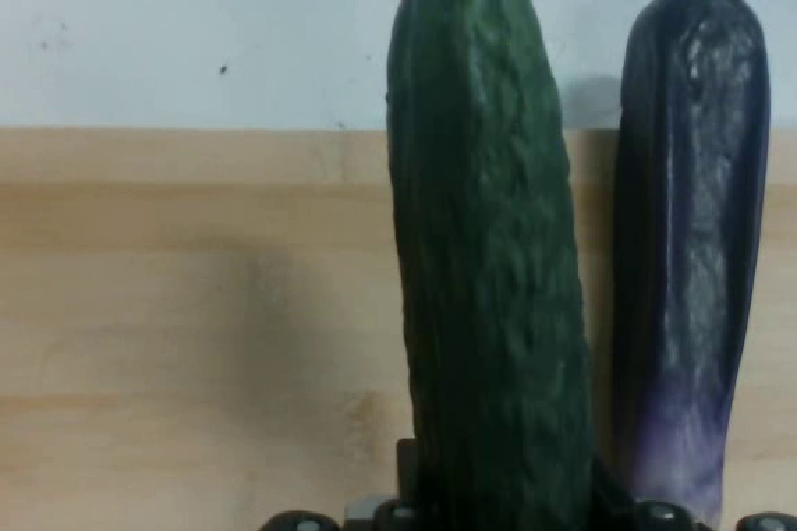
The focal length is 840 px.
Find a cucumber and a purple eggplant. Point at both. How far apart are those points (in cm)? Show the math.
Cucumber: at (496, 347), depth ~ 12.8 cm
Purple eggplant: at (691, 173), depth ~ 25.7 cm
Offset across the image ~ 9.5 cm
Depth offset = 25.7 - 12.8 = 12.9 cm
Straight-line distance = sqrt(offset across the image**2 + depth offset**2) = sqrt(9.5**2 + 12.9**2) = 16.0 cm
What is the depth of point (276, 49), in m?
0.315
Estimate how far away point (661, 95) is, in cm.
26.3
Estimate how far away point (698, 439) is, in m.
0.251
